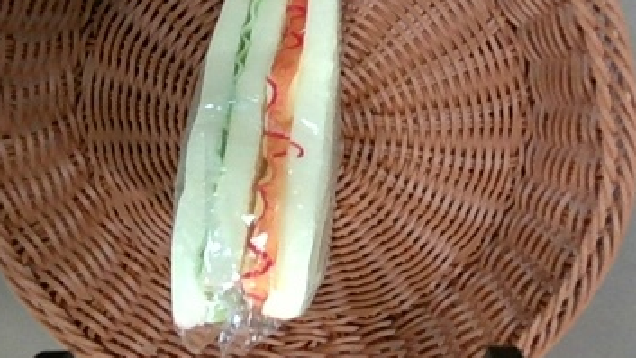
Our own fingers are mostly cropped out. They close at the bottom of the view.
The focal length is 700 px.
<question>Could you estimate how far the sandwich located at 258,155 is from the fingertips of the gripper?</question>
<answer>roughly 10.0 centimetres</answer>
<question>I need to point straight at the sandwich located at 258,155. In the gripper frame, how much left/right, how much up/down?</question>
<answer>left 2.7 centimetres and up 2.8 centimetres</answer>
